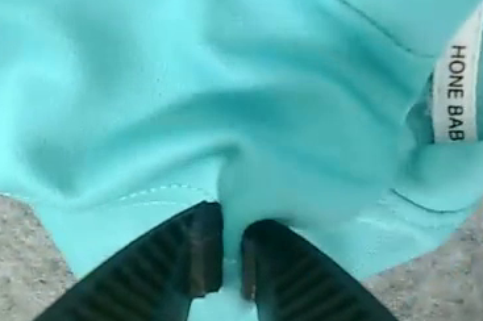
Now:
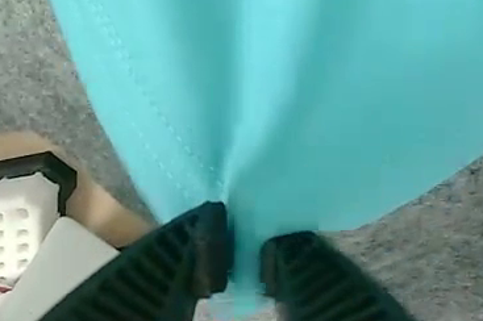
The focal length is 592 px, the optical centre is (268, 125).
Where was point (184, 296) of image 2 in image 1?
on the gripper
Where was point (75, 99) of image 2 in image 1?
out of view
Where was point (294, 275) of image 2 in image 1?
on the gripper
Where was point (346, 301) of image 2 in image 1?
on the gripper
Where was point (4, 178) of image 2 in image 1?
out of view
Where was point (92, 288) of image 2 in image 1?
on the gripper
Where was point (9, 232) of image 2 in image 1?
out of view
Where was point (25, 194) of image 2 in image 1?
out of view
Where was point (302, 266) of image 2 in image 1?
on the gripper
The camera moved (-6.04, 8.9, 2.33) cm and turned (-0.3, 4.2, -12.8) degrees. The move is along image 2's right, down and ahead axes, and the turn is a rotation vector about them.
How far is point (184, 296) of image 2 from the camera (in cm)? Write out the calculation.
In image 1: it moves with the camera, so can't triangulate
Depth ≈ 10.8 cm
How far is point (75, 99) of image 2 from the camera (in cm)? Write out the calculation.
In image 1: out of view, so can't triangulate
Depth ≈ 20.4 cm
